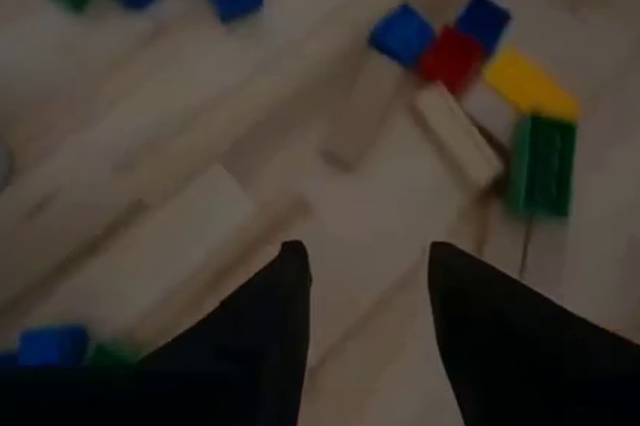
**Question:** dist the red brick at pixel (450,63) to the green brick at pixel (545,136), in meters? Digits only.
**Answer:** 0.076

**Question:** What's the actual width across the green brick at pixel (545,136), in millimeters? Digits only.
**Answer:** 36

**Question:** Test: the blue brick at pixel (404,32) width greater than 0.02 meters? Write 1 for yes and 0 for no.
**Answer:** 1

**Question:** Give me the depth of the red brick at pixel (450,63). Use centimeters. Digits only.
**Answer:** 31.6

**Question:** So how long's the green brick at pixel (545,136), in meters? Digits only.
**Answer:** 0.061

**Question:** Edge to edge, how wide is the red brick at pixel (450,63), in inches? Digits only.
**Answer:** 1.4

